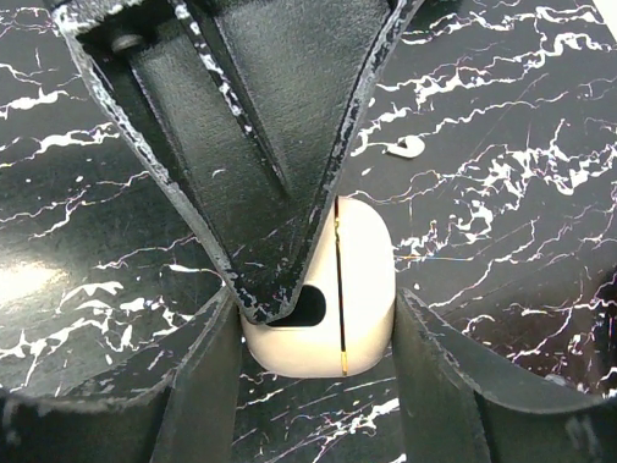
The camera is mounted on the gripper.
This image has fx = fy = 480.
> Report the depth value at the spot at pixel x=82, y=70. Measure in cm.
around 9.4 cm
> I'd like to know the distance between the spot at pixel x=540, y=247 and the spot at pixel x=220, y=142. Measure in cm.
around 40.2 cm
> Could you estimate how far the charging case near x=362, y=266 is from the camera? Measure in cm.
around 12.6 cm
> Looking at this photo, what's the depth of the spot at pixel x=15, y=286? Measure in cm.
around 29.3 cm
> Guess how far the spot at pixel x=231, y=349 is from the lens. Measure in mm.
around 121 mm
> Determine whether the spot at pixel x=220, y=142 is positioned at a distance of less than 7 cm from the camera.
no
